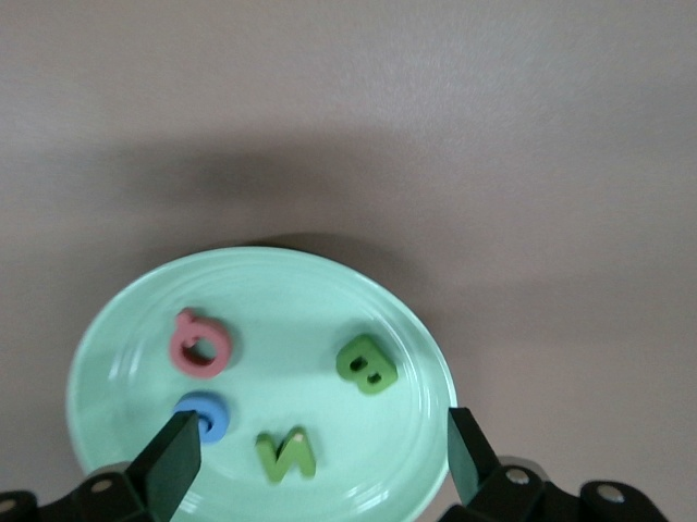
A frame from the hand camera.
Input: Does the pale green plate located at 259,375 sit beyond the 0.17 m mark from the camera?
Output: yes
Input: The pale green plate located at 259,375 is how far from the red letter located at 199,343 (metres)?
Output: approximately 0.037 m
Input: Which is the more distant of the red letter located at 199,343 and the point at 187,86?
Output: the red letter located at 199,343
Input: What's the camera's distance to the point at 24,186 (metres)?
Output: approximately 0.206 m
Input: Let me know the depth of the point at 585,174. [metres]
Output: approximately 0.203 m
